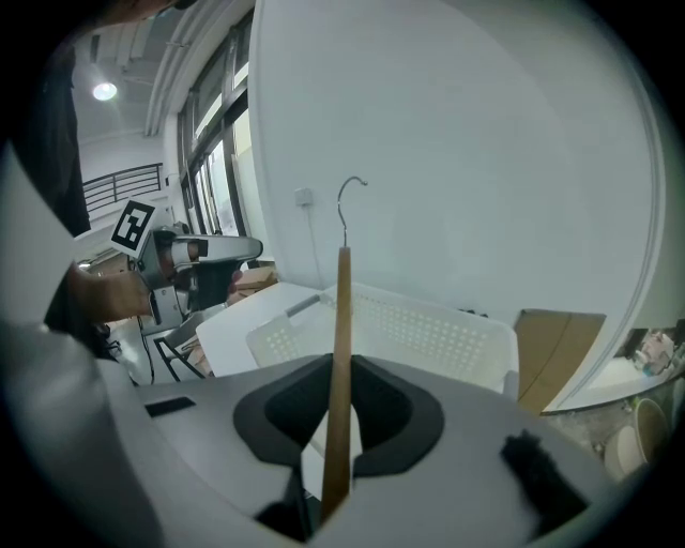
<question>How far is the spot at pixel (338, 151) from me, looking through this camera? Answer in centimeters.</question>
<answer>64.0 centimeters</answer>
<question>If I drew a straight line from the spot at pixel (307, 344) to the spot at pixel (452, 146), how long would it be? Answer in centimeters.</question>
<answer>78.9 centimeters</answer>
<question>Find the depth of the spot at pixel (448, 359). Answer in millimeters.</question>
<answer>256 millimeters</answer>
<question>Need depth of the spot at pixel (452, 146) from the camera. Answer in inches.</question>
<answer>16.9 inches</answer>
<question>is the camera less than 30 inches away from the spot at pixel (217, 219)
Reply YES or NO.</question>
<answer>NO</answer>
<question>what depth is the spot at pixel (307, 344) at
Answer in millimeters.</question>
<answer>342 millimeters</answer>
